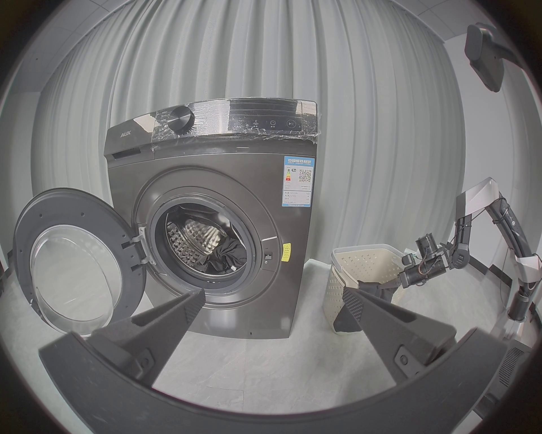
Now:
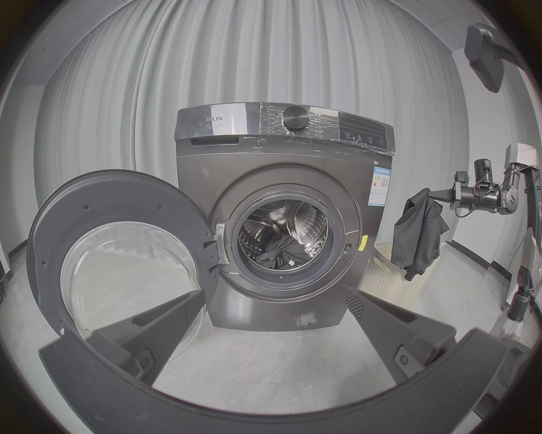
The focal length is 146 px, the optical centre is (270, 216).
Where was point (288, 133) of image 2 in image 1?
[174, 136]
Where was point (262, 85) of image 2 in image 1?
[218, 85]
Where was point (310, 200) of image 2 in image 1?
[208, 203]
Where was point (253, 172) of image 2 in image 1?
[156, 178]
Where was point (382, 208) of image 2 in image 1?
[307, 209]
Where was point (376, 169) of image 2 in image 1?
[288, 159]
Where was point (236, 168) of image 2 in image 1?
[142, 176]
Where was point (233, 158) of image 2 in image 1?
[139, 167]
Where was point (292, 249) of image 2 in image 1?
[236, 254]
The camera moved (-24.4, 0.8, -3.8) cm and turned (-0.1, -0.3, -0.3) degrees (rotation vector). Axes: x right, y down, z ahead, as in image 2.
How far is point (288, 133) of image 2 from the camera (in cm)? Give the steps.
Match in image 1: (174, 136)
Lens distortion: too large to triangulate
Estimated depth: about 29.7 cm
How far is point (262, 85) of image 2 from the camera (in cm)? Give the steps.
Match in image 1: (218, 85)
Lens distortion: too large to triangulate
Estimated depth: about 67.8 cm
